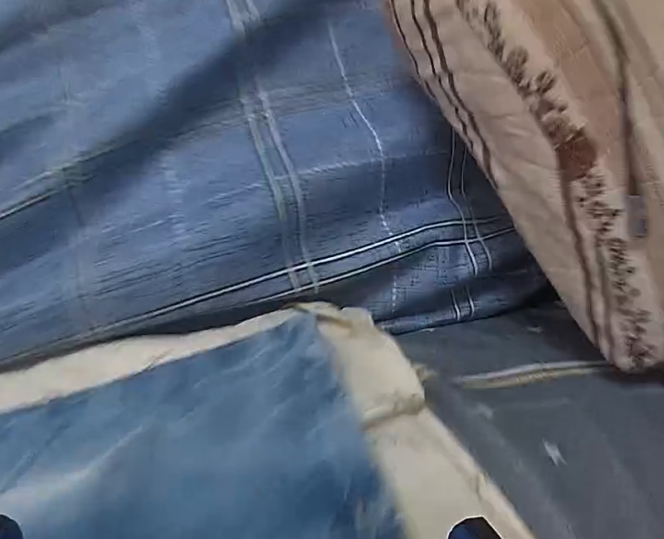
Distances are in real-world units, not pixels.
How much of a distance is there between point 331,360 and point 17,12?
392 millimetres

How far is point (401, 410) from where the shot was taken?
0.299m

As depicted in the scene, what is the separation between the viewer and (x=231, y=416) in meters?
0.272

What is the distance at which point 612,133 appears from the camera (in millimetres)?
264

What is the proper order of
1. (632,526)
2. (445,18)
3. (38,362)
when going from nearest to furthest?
(632,526), (445,18), (38,362)

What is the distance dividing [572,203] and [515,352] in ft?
0.461

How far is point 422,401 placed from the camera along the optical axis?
30.9 cm

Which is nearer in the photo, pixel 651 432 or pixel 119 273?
pixel 651 432

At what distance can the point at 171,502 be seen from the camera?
21.9cm

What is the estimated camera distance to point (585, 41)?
0.255 meters

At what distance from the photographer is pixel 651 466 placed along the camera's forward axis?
25.9cm

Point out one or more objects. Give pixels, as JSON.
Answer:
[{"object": "striped pillow", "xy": [637, 115]}]

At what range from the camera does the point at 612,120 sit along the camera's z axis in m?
0.263

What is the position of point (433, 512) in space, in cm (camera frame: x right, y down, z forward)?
(5.6, 11.9, 23.5)

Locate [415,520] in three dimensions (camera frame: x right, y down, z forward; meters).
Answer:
(0.046, 0.122, 0.231)

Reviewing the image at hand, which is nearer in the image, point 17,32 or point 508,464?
point 508,464

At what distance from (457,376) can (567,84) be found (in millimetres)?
203

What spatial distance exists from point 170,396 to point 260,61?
282 millimetres
